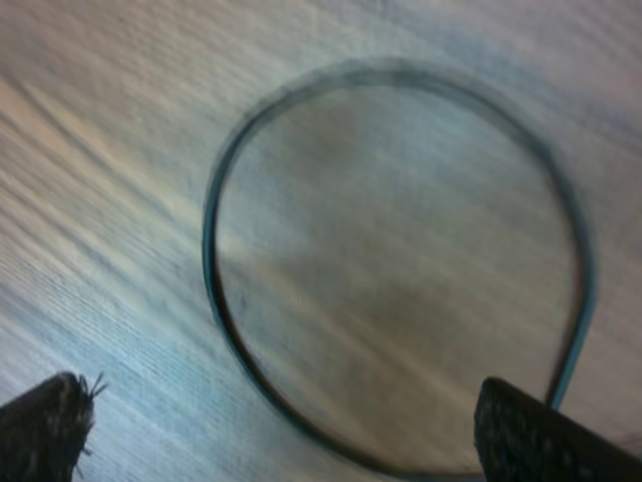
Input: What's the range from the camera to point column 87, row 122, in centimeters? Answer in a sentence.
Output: The z-distance from the camera to point column 87, row 122 is 15.2 centimeters.
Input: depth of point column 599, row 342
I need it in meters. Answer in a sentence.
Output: Point column 599, row 342 lies at roughly 0.166 meters from the camera.
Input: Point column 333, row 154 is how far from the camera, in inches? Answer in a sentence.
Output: Point column 333, row 154 sits 6.1 inches from the camera.
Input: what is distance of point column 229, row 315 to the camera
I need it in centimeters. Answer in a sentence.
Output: The distance between the lens and point column 229, row 315 is 16.4 centimeters.
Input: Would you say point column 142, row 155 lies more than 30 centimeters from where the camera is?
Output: No.
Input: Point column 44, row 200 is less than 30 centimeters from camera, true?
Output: Yes.
